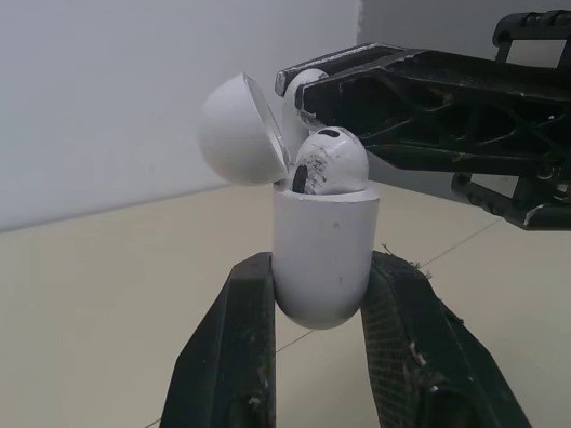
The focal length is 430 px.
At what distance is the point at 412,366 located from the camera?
2.41 inches

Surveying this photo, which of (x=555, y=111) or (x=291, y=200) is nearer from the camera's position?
(x=291, y=200)

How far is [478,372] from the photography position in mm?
61

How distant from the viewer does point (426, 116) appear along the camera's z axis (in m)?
0.095

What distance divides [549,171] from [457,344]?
7.1cm

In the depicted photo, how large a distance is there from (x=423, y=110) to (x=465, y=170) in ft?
0.071

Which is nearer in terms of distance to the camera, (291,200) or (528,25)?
(291,200)

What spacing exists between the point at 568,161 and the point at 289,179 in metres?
0.079

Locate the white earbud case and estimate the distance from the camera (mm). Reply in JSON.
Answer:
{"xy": [320, 251], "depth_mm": 77}

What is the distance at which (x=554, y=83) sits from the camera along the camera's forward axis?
0.106 meters

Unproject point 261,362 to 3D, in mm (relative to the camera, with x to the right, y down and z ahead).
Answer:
(-4, 22, 62)

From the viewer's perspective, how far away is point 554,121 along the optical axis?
106 millimetres

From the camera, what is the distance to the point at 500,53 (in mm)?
122

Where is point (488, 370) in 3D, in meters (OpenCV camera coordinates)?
(0.030, 0.023, 0.061)

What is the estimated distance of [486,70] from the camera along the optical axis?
0.100 meters

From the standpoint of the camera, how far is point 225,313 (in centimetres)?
6.9
